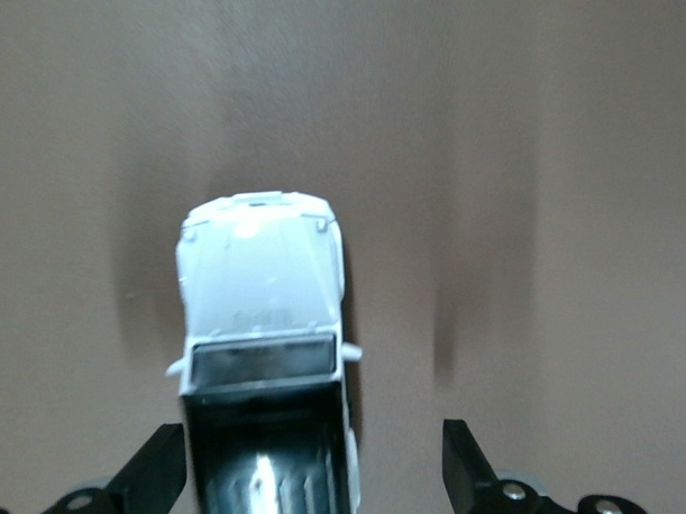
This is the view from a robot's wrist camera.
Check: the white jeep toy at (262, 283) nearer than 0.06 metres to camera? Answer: no
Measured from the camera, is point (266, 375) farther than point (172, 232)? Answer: no
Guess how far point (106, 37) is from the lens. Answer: around 0.141 metres
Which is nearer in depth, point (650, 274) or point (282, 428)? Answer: point (282, 428)
